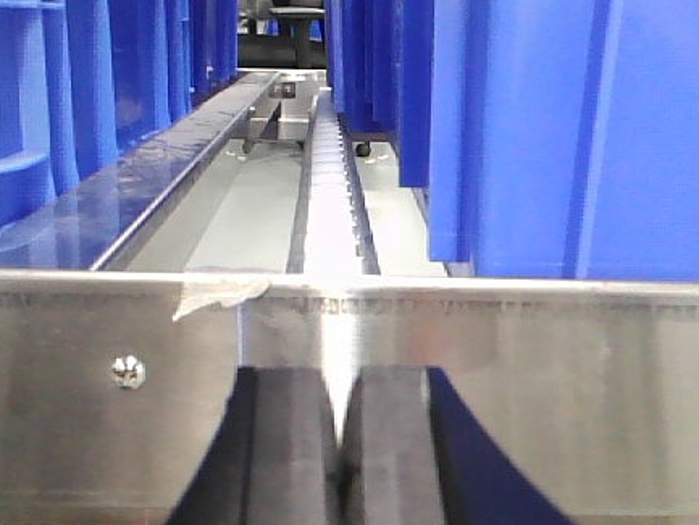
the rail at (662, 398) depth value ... 0.223 m
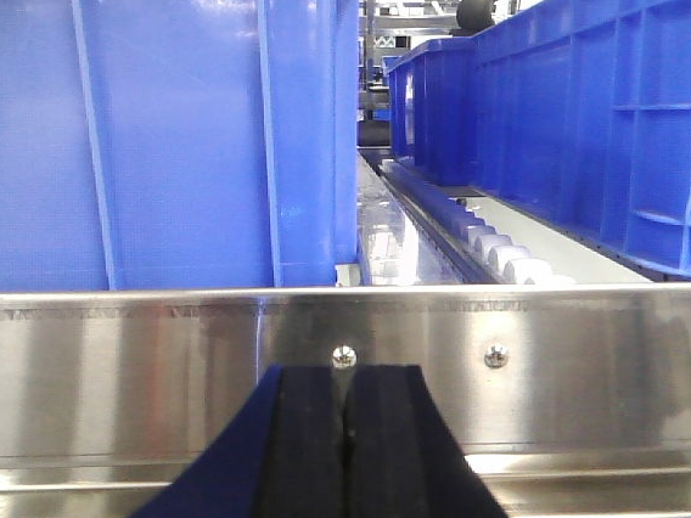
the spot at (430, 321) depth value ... 0.240 m
